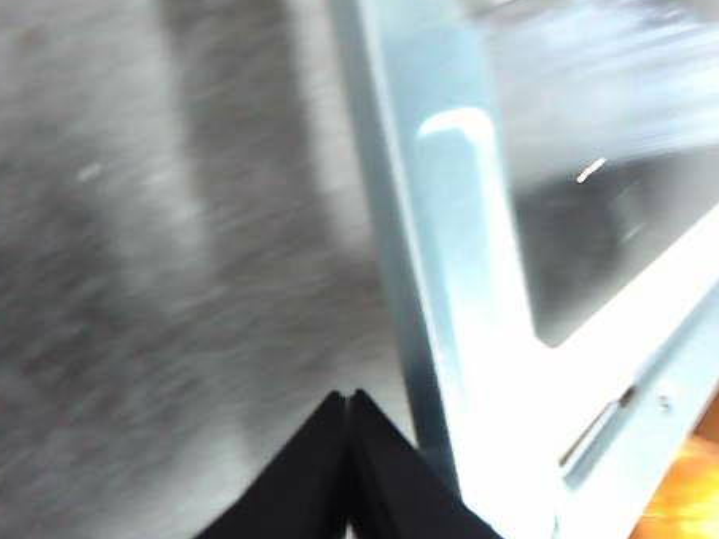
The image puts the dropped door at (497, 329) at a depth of 10.6 cm.
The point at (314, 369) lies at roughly 15.1 cm from the camera.
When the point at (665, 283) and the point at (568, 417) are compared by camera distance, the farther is the point at (665, 283).
